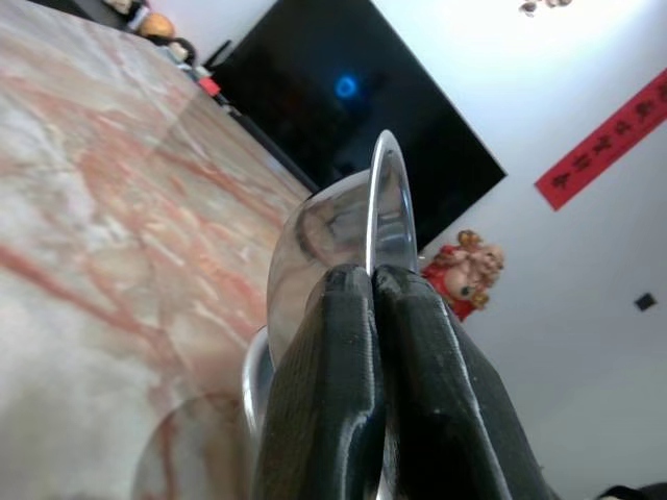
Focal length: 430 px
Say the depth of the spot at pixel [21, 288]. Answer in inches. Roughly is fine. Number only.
8
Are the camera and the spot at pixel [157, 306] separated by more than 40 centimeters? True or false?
False
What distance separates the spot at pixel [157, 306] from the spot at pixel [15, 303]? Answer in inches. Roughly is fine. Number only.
3
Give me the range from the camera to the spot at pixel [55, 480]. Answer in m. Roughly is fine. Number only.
0.14
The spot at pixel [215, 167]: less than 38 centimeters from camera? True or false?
False
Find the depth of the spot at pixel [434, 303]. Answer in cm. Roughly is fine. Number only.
7
